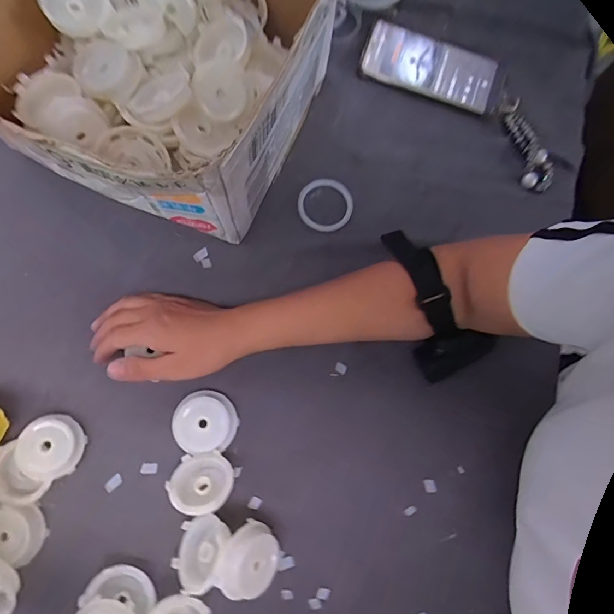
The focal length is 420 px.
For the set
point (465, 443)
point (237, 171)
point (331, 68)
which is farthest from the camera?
point (331, 68)

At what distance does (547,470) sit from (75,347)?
1.397 ft

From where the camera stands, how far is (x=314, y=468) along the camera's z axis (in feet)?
1.325

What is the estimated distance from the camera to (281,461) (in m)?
0.402

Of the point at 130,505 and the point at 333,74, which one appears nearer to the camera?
the point at 130,505

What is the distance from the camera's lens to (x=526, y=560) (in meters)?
0.313

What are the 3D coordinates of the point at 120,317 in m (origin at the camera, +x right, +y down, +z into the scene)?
(-0.167, 0.009, 0.380)

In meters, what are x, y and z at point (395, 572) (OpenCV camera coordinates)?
(0.079, 0.238, 0.380)

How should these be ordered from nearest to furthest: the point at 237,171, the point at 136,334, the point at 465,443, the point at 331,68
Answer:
the point at 237,171
the point at 136,334
the point at 465,443
the point at 331,68

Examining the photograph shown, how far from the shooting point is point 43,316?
0.420 meters

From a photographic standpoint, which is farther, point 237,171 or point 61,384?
point 61,384

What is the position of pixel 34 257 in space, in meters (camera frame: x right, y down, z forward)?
(-0.273, -0.049, 0.424)

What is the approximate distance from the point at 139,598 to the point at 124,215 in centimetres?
35.0

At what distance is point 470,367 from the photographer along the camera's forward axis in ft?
1.282

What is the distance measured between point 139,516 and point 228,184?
0.297 metres

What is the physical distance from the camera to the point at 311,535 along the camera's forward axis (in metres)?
0.386

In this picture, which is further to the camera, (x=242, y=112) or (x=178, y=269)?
(x=178, y=269)

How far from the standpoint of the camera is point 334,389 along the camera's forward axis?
1.371 feet

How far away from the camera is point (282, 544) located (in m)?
0.381

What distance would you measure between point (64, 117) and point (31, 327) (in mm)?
199

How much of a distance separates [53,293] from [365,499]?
36.6 centimetres

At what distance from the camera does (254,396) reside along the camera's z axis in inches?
16.25

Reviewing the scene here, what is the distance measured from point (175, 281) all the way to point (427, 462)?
30.6 centimetres
